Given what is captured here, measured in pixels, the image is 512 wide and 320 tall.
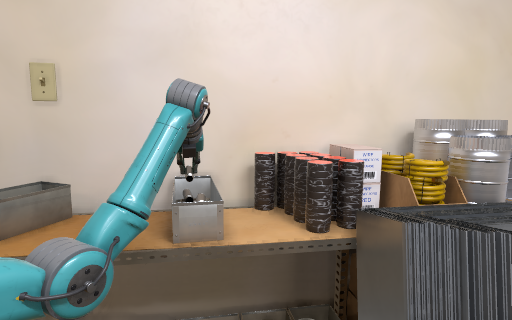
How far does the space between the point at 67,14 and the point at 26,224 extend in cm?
62.0

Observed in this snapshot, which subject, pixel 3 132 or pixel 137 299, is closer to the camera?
pixel 3 132

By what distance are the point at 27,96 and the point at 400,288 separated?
44.58 inches

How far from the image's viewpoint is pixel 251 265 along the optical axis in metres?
1.189

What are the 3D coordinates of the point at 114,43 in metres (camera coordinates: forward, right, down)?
(1.006, -0.440, -0.363)

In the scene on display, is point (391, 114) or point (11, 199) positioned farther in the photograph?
point (391, 114)

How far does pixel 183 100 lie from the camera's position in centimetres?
66.3

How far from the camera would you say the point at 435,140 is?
1059 millimetres

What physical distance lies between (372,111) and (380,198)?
0.340m

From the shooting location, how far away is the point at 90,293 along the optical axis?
48.3cm

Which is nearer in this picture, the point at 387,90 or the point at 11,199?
the point at 11,199

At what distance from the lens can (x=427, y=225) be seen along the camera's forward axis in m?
0.615

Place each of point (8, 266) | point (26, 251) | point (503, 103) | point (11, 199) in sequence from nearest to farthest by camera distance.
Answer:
point (8, 266), point (26, 251), point (11, 199), point (503, 103)

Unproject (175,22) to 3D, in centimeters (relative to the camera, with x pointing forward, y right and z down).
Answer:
(103.1, -25.7, -43.8)

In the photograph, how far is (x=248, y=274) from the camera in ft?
3.909

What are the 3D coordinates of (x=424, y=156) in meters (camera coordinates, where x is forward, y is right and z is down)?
(1.087, 0.567, -0.012)

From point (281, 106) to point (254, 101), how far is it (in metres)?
0.097

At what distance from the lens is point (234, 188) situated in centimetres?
113.9

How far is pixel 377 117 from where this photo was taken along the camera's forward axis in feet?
3.947

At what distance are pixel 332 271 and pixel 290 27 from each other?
0.915 m

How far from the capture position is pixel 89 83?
39.70 inches

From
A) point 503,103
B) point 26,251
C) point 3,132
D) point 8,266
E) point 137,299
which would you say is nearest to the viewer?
point 8,266

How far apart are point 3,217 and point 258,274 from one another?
2.624ft
